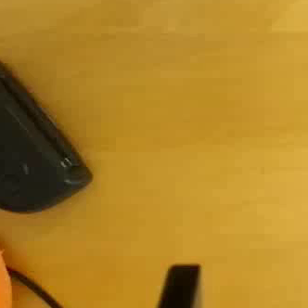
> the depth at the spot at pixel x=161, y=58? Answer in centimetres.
47.0 cm
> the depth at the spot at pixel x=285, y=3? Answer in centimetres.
45.8 cm
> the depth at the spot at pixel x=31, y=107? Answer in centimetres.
46.3 cm
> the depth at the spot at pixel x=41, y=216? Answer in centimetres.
49.2 cm
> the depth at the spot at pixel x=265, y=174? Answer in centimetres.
47.1 cm
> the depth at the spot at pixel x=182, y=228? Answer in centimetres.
48.2 cm
